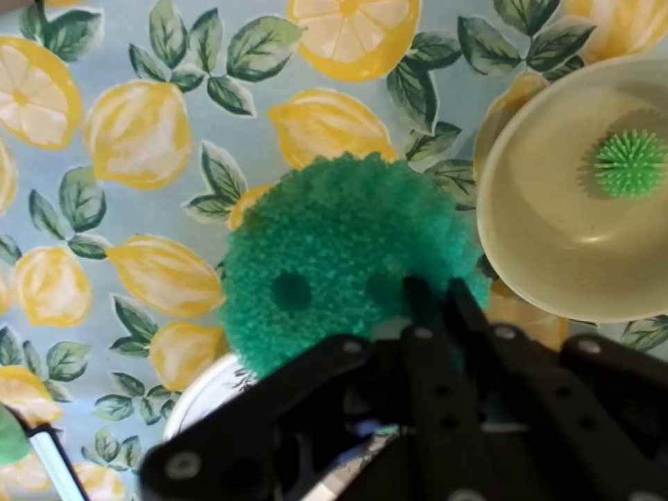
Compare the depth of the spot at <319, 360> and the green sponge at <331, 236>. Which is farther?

I think the green sponge at <331, 236>.

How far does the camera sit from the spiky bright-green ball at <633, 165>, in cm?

30.0 cm or so.

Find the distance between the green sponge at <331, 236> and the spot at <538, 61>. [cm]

~20.3 cm

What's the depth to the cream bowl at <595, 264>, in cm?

The cream bowl at <595, 264> sits about 32.5 cm away.

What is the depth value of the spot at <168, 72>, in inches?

Maybe 13.3 in.

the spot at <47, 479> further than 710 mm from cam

nope

